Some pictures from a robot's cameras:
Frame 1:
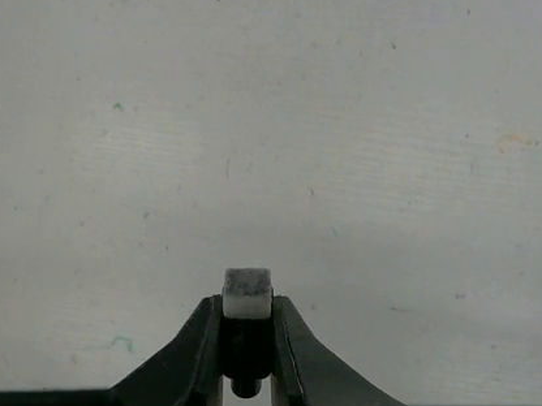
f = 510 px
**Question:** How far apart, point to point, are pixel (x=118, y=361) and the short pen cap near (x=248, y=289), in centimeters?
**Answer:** 22.6

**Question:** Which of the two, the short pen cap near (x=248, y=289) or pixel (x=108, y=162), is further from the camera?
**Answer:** pixel (x=108, y=162)

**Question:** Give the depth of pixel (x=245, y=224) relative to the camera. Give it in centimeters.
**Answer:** 30.1

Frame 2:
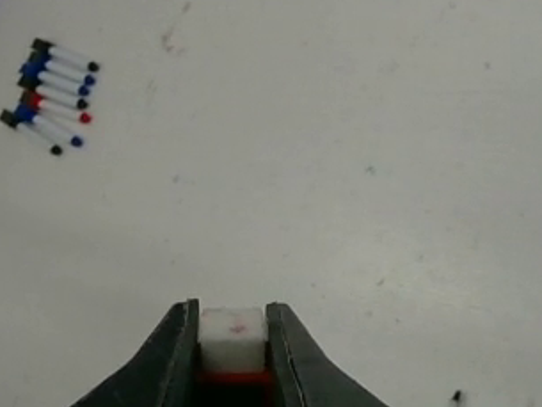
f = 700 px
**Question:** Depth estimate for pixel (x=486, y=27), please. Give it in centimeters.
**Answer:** 40.8

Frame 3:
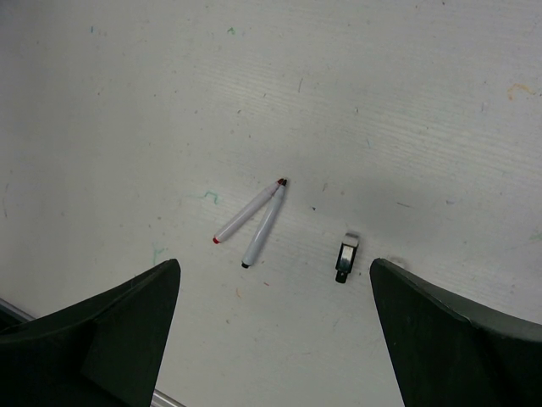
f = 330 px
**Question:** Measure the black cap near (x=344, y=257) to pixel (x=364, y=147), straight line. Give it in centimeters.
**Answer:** 8.9

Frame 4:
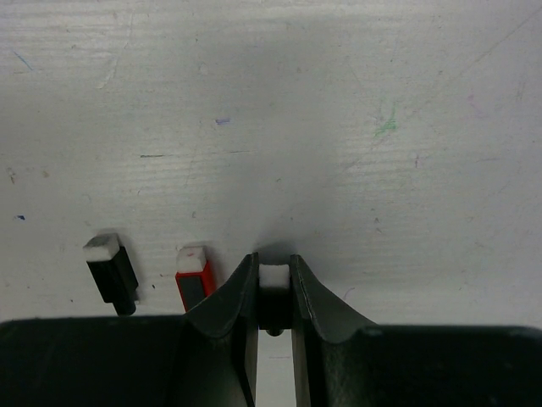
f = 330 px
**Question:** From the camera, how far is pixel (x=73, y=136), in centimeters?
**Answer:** 13.1

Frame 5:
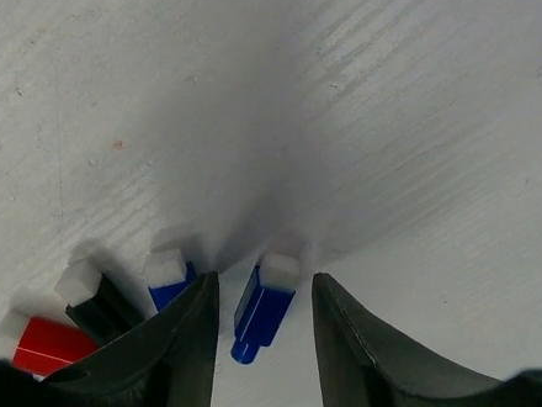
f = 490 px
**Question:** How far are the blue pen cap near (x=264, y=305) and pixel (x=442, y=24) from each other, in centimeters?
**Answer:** 9.4

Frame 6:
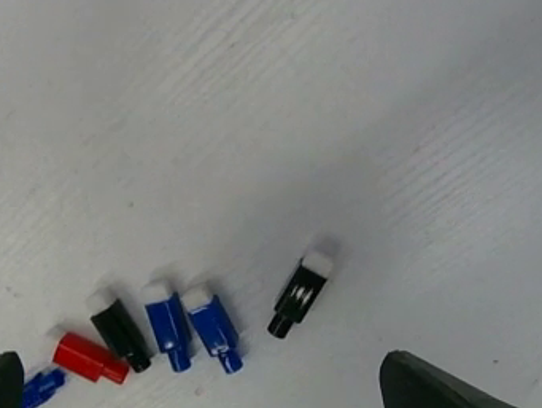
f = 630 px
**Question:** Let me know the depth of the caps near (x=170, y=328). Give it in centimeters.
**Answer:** 26.3

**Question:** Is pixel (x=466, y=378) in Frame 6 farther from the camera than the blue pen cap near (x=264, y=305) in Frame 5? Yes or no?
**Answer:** Yes.

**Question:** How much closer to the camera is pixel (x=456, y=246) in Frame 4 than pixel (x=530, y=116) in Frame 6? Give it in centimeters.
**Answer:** 10.5

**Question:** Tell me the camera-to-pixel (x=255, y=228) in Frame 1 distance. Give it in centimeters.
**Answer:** 30.0

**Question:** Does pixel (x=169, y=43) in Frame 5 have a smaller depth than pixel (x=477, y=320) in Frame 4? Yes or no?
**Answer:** Yes.

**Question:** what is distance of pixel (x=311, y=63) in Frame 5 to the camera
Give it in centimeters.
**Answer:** 12.8

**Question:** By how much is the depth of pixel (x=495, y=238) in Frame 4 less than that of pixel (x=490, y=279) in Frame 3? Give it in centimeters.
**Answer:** 10.3

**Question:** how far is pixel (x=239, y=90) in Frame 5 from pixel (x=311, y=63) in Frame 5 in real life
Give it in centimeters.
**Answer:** 2.0

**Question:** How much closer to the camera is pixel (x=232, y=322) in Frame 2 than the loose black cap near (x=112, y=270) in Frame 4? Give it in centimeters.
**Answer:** 2.0

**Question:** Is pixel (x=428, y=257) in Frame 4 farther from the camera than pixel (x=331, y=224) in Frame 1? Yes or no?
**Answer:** No.

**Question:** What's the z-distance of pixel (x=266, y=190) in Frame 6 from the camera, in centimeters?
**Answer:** 26.1

